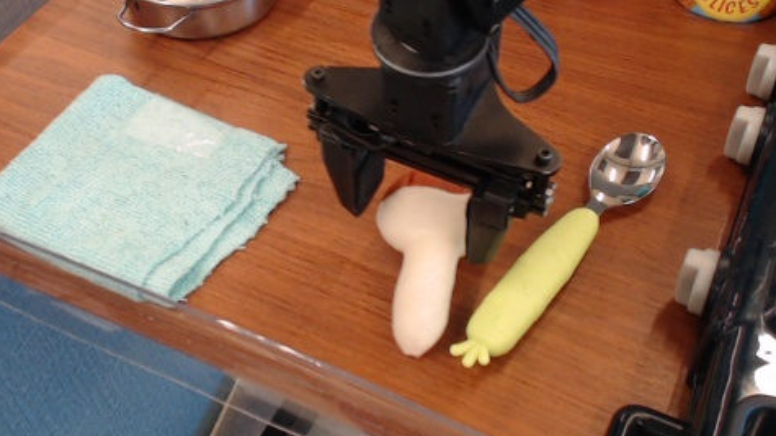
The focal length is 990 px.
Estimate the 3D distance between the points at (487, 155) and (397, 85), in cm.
4.2
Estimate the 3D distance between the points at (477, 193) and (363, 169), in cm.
5.7
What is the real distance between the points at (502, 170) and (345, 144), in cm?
6.1
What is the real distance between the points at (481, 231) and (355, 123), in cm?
6.4
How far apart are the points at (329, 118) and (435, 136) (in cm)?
5.1
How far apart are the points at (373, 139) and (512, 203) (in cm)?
6.0
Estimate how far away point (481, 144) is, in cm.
35.5
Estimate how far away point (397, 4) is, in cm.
31.1
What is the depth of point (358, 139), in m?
0.382
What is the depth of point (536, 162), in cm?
35.0
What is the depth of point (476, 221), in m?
0.373
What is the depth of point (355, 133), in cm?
38.2
